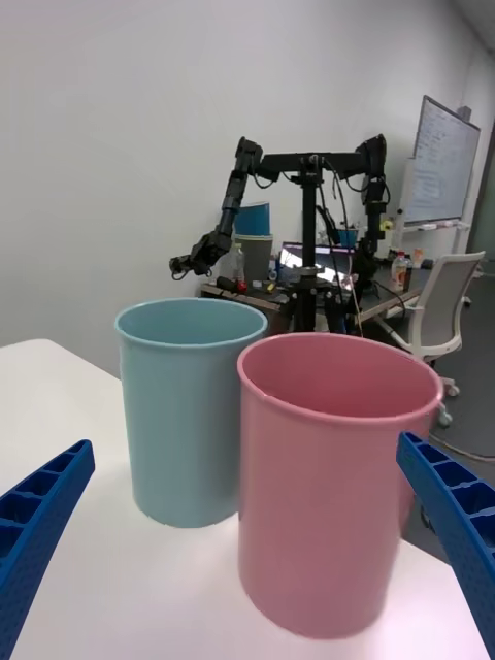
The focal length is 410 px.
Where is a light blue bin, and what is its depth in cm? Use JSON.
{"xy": [186, 414], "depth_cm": 39.4}
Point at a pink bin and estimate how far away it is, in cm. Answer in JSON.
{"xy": [326, 485], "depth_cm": 28.2}
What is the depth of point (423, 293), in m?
2.068
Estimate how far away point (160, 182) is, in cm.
171.3
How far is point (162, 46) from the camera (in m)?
1.564
